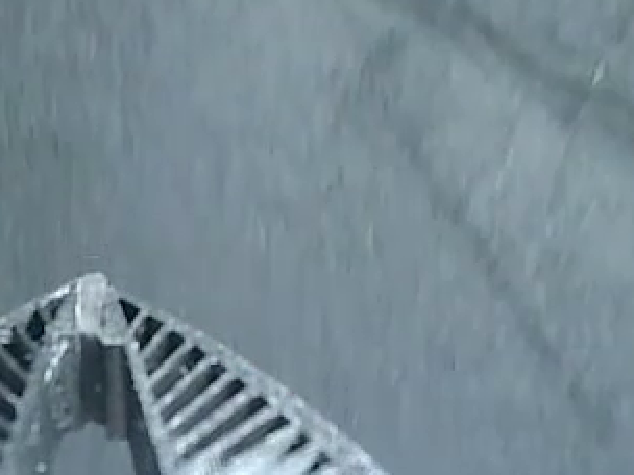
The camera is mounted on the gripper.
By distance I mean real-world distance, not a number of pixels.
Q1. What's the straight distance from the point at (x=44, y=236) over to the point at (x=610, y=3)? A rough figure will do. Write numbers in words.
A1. Thirteen centimetres.

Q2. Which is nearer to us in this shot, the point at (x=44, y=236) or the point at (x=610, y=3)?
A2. The point at (x=44, y=236).

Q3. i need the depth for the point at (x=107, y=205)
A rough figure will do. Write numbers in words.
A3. Seventeen centimetres.

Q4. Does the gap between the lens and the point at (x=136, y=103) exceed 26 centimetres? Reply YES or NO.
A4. NO.

